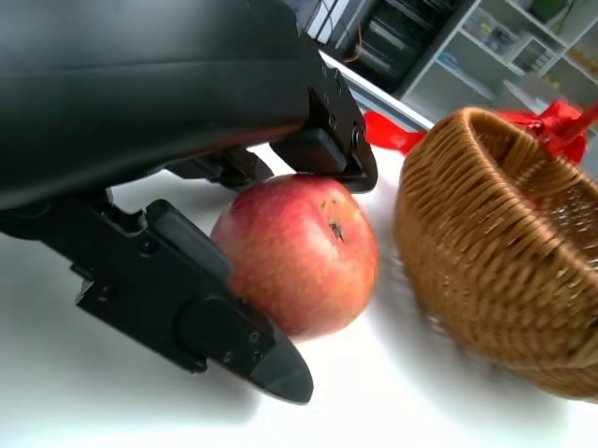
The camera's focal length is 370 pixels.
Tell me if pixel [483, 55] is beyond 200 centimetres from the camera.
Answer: yes
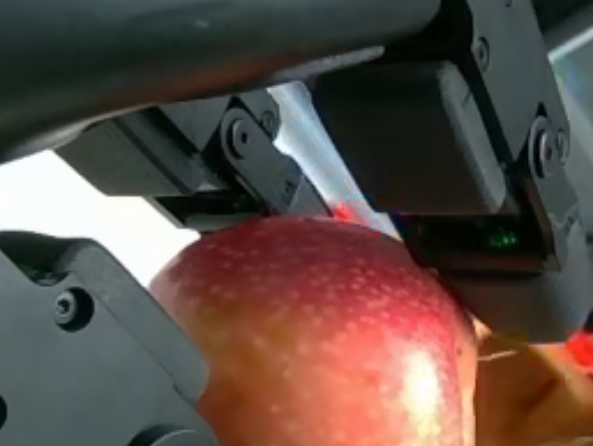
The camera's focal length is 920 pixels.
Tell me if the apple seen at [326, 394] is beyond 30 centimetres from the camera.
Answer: no
